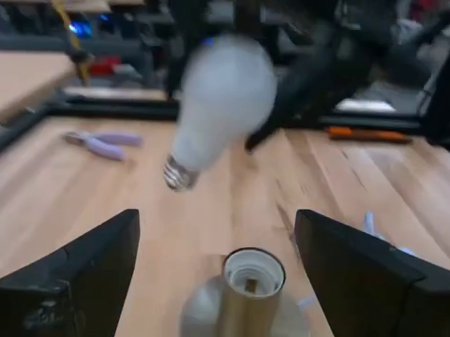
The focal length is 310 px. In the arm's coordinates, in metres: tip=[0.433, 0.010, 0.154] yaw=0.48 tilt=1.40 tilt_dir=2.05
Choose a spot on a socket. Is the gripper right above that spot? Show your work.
Socket: at (252, 275)
Spot straight below the gripper: below the picture
Offset right in the picture ~ 0.030 m
Offset up in the picture ~ 0.055 m
Picture right, in the arm's axes = (cos(yaw), sin(yaw)) = (cos(0.48), sin(0.48)) = (0.887, 0.462)
Picture up, in the arm's axes = (-sin(yaw), cos(yaw)) = (-0.462, 0.887)
Move = offset right * picture right + offset up * picture up = 0.030 * (0.887, 0.462) + 0.055 * (-0.462, 0.887) = (0.001, 0.063) m
Goal = tip + move = (0.433, 0.010) + (0.001, 0.063) = (0.434, 0.073) m
Distance to move = sqrt(0.001**2 + 0.063**2) = 0.063 m
Lined up (within 0.02 m)? 0.063 >= 0.02, so no
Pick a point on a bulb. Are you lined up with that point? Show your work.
Bulb: at (221, 97)
Spot straight below the gripper: below the picture
Offset right in the picture ~ 0.005 m
Offset up in the picture ~ 0.088 m
Picture right, in the arm's axes = (cos(yaw), sin(yaw)) = (cos(0.48), sin(0.48)) = (0.887, 0.462)
Picture up, in the arm's axes = (-sin(yaw), cos(yaw)) = (-0.462, 0.887)
Move = offset right * picture right + offset up * picture up = 0.005 * (0.887, 0.462) + 0.088 * (-0.462, 0.887) = (-0.036, 0.080) m
Goal = tip + move = (0.433, 0.010) + (-0.036, 0.080) = (0.397, 0.090) m
Distance to move = sqrt((-0.036)**2 + 0.080**2) = 0.088 m
Lined up (within 0.02 m)? 0.088 >= 0.02, so no
